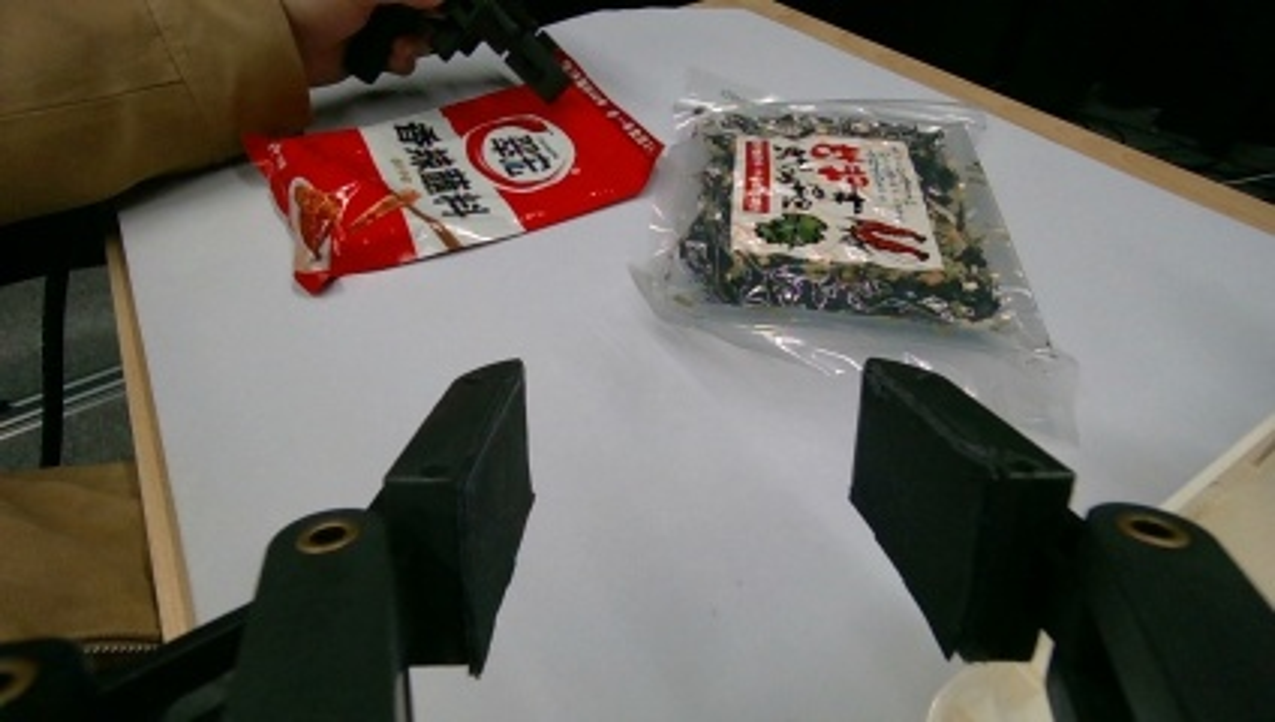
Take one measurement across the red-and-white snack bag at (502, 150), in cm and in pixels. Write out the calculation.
True span ≈ 21.1 cm
Edges: (284, 214), (628, 114)
Span in the image = √((628 - 284)² + (214 - 114)²) = 358 px
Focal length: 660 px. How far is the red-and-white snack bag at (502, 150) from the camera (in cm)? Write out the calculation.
Distance = focal length × true span / span in the image = 660 × 21.1 / 358 = 38.9 cm
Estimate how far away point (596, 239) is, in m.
0.348
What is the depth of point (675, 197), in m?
0.350
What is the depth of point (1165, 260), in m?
0.327
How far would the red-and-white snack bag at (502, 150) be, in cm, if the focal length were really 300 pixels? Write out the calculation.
Distance = focal length × true span / span in the image = 300 × 21.1 / 358 = 17.7 cm
